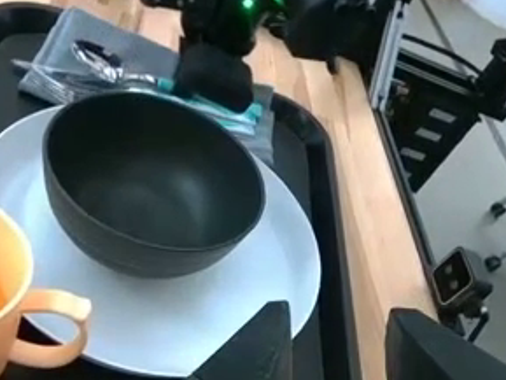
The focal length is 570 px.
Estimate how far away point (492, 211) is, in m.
2.541
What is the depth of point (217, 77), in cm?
46.6
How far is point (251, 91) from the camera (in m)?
0.485
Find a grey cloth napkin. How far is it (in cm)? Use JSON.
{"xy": [149, 58], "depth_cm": 57.7}
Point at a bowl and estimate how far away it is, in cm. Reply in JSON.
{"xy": [153, 175], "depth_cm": 44.8}
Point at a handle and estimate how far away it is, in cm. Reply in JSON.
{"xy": [44, 356], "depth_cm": 31.8}
